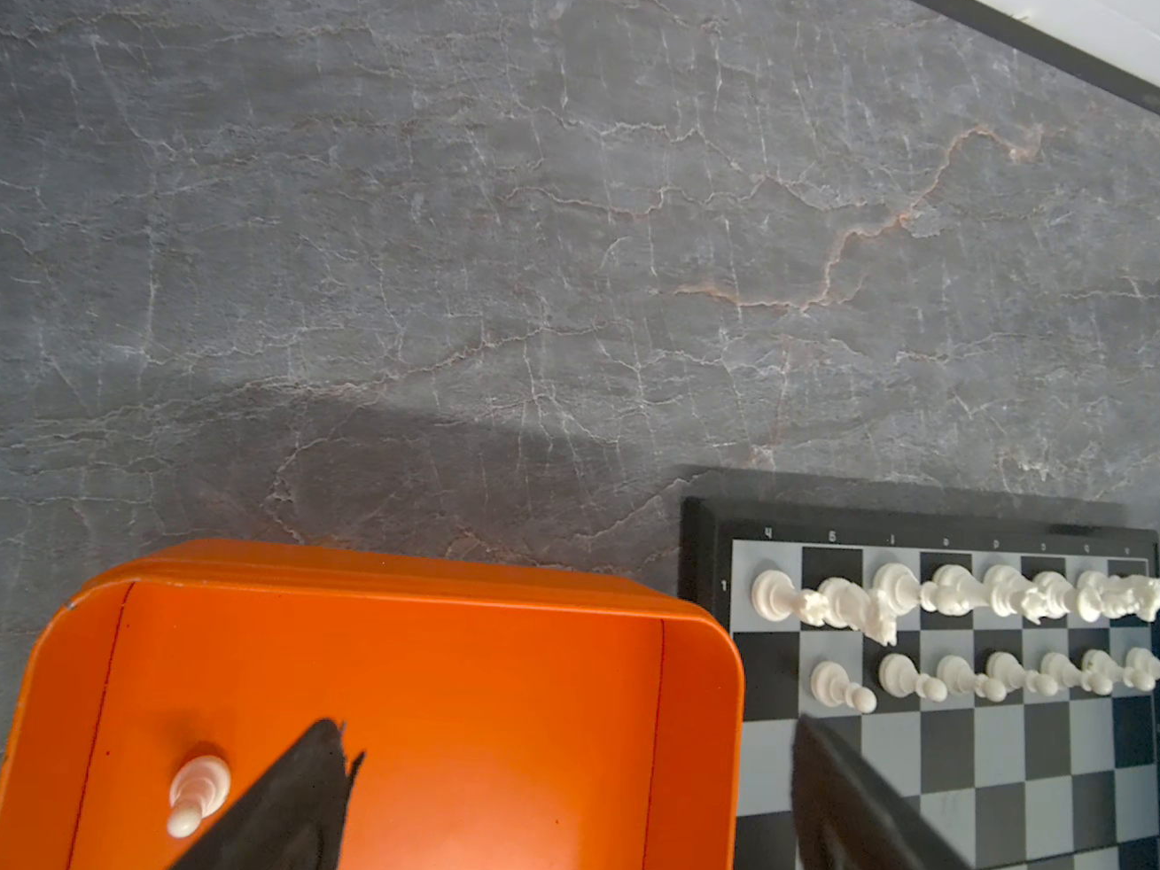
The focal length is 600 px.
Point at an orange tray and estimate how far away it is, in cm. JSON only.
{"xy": [533, 698], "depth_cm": 21.5}
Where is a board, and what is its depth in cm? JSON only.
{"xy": [1035, 776], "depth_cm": 27.3}
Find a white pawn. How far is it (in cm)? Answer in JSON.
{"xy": [899, 679], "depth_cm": 24.6}
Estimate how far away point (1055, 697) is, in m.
0.282
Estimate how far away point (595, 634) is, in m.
0.224
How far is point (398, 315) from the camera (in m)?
0.216
